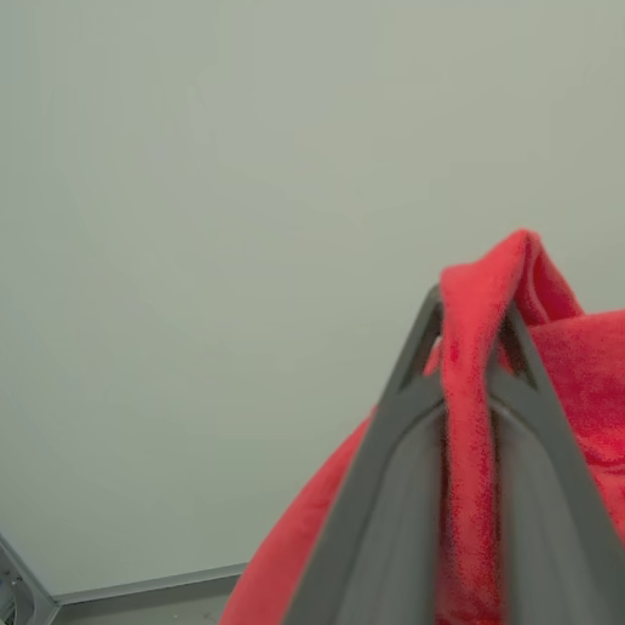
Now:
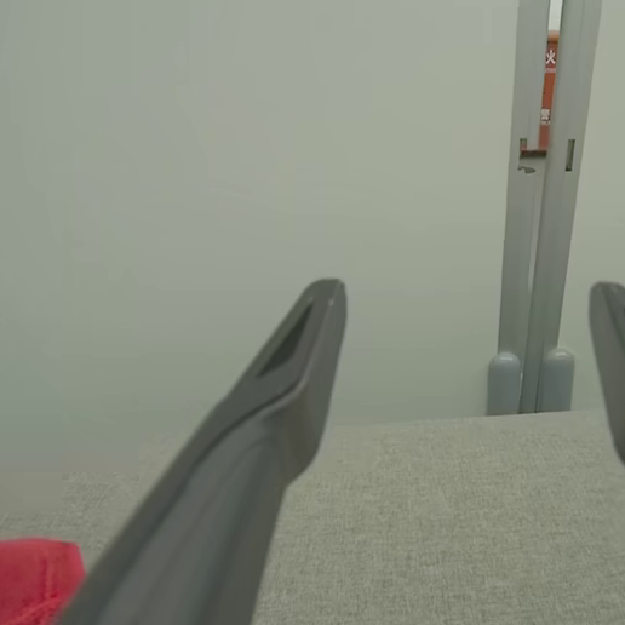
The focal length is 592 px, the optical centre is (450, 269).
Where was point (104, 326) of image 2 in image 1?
[338, 402]
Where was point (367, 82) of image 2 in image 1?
[549, 155]
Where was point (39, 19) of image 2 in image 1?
[258, 159]
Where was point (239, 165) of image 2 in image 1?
[440, 249]
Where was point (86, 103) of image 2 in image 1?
[305, 221]
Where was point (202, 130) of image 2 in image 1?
[405, 225]
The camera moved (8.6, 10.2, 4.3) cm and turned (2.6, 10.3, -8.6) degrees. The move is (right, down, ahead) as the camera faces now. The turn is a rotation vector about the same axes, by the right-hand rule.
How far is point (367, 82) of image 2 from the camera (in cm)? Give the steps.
Match in image 1: (549, 155)
Lens distortion: small
With the camera's turn undone = (549, 155) rotated by (-2.6, -10.3, 8.6) degrees = (455, 192)
Parallax in y = 192 - 82 = 110 px
Pixels from centre = 192 - 269 = -77 px
Depth = (focal length × move down - pixels from centre × move ahead) / parallax = (592 × 10.2 - (-77) × 4.3) / 110 = (6038.4 - (-331.1)) / 110 = 6369.5 / 110 = 57.9 cm
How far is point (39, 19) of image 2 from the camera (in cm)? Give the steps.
Match in image 1: (258, 159)
Lens distortion: too large to triangulate
Depth by eye ≈ 51.7 cm
